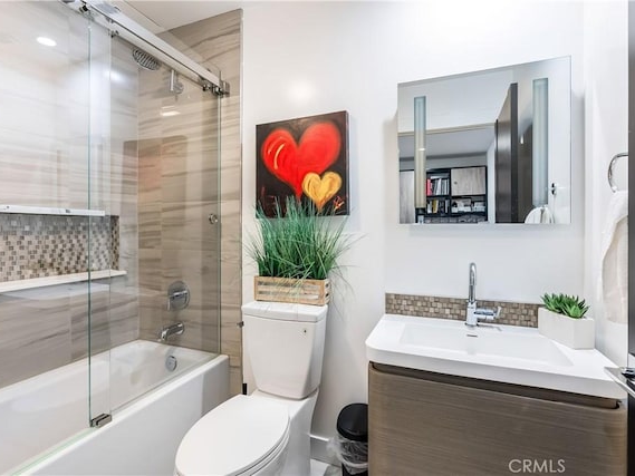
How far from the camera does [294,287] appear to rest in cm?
160

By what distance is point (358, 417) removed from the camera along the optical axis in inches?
59.7

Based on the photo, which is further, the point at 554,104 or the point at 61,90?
the point at 61,90

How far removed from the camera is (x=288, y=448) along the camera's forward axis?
1378 millimetres

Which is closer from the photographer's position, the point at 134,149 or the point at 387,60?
the point at 387,60

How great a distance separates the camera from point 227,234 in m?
1.93

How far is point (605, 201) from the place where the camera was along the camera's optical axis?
1176mm

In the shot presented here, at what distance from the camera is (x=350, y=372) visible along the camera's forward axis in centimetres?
166

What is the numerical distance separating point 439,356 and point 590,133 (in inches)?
41.0

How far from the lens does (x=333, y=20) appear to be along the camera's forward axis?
1685 millimetres

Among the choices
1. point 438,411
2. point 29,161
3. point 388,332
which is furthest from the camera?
point 29,161

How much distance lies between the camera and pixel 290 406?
149 cm

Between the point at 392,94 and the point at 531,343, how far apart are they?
49.4 inches

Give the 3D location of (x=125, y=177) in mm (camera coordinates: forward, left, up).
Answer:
(1879, 1154, 362)

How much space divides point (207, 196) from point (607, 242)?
1819 millimetres

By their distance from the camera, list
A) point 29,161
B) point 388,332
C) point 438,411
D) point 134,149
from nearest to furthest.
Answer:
point 438,411
point 388,332
point 29,161
point 134,149

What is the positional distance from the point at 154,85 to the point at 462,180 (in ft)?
5.70

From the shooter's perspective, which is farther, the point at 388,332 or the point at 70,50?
the point at 70,50

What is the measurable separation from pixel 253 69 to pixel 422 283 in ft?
4.97

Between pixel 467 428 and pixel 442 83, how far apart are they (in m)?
1.38

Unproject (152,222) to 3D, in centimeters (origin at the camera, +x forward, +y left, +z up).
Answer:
(192, 101, 10)

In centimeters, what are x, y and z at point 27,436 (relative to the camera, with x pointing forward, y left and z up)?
(138, 130, -89)

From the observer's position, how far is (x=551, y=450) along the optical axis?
968 mm
